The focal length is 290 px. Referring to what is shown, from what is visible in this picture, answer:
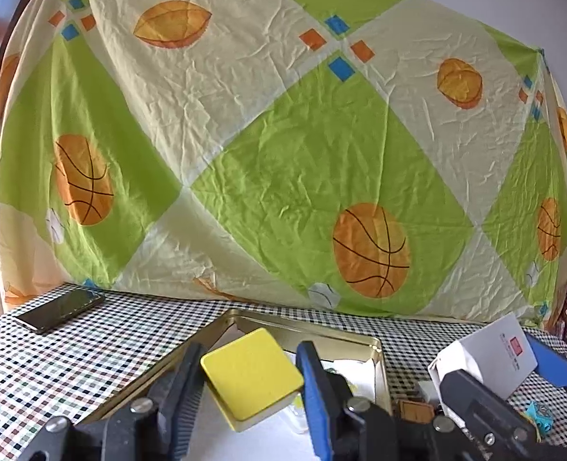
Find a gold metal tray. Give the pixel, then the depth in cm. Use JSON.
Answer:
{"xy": [306, 324], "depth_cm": 34.3}

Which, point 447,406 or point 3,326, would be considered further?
point 3,326

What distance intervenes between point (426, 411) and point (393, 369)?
11.3 centimetres

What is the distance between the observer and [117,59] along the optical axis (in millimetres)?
395

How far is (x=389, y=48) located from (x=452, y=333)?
0.554 meters

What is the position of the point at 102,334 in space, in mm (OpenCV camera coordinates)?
(-238, 131, 315)

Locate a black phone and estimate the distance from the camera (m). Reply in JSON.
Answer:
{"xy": [60, 309], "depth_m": 0.337}

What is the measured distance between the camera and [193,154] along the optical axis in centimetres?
43.7

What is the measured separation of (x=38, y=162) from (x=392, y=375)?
2.264ft

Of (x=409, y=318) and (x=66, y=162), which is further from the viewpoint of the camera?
(x=409, y=318)

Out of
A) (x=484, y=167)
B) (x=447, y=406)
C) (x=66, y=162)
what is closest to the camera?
(x=447, y=406)

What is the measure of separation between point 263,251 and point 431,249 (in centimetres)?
30.8

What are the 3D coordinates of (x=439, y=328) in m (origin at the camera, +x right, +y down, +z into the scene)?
(0.317, 0.180, 0.499)

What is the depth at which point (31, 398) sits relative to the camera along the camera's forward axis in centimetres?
16.1

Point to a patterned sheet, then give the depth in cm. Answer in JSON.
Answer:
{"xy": [258, 139], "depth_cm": 44.0}

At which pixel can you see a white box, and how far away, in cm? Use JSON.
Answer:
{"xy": [483, 356], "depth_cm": 10.5}

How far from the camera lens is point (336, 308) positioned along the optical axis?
0.513 meters

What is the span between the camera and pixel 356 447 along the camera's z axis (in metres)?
0.060

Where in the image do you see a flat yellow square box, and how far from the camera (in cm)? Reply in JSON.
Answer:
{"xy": [251, 381], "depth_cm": 9.0}

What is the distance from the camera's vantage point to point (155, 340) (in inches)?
13.10

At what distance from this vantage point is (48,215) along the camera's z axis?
0.418 meters

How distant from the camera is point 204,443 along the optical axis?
175mm

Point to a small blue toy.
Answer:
[537,418]
